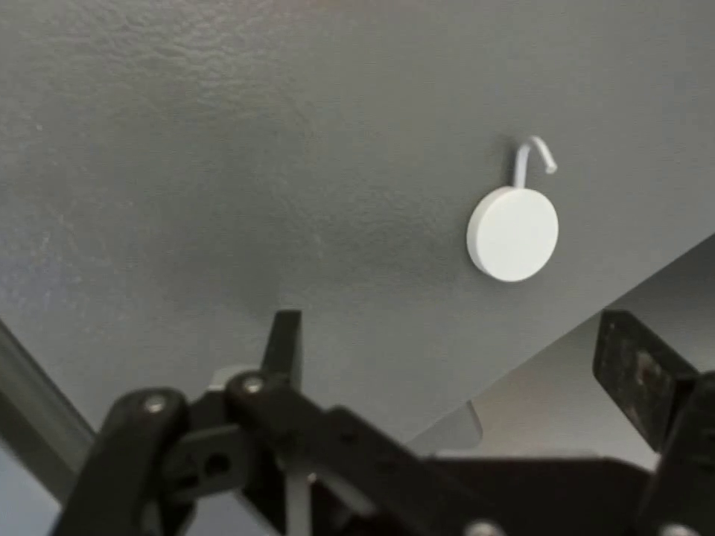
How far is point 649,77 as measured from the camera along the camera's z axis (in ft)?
0.666

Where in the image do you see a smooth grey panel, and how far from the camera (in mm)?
(310,187), 173 mm

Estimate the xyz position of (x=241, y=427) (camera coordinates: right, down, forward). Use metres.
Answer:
(-0.023, 0.032, 0.110)

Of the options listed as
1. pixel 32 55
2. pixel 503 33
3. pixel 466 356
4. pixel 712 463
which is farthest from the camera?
pixel 466 356

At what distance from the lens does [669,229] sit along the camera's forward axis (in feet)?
0.742

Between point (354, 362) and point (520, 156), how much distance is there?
93mm

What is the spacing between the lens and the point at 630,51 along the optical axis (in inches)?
7.80

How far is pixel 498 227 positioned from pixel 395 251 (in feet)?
0.123

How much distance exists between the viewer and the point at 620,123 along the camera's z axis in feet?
0.670

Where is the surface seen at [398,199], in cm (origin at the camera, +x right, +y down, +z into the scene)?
(1.4, -2.3, 18.3)

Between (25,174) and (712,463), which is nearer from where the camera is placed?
(712,463)

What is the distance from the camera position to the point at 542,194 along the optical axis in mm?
201

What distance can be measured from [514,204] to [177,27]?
120 millimetres

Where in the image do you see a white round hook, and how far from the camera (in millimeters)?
(513,234), 194 millimeters

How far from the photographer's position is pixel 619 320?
150mm

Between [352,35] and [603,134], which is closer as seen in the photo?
[352,35]

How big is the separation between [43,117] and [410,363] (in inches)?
5.53

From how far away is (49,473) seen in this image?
0.555ft

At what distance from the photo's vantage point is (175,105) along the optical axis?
6.04 inches
